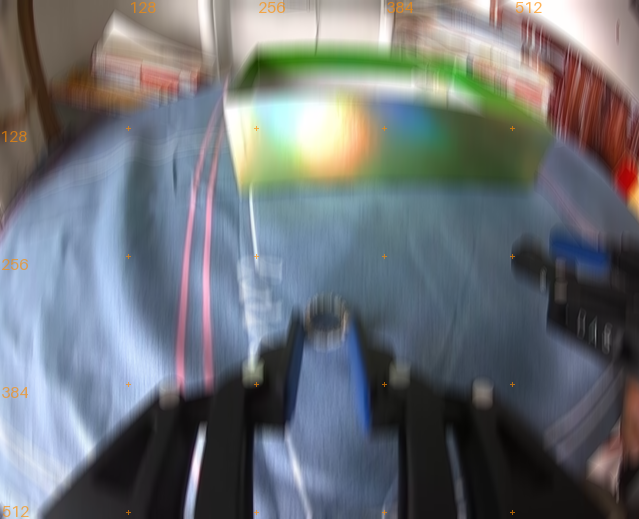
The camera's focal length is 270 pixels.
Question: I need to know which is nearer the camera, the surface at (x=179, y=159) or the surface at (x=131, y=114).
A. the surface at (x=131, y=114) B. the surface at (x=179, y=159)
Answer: B.

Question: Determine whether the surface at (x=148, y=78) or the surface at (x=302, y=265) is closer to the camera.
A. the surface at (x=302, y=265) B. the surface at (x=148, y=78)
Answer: A.

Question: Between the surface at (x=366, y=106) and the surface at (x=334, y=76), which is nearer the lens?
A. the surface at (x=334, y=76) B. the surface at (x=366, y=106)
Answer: B.

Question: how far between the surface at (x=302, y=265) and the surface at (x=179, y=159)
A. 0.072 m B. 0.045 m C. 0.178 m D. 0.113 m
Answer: C.

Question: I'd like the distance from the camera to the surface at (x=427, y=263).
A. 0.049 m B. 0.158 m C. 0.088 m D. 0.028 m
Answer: B.

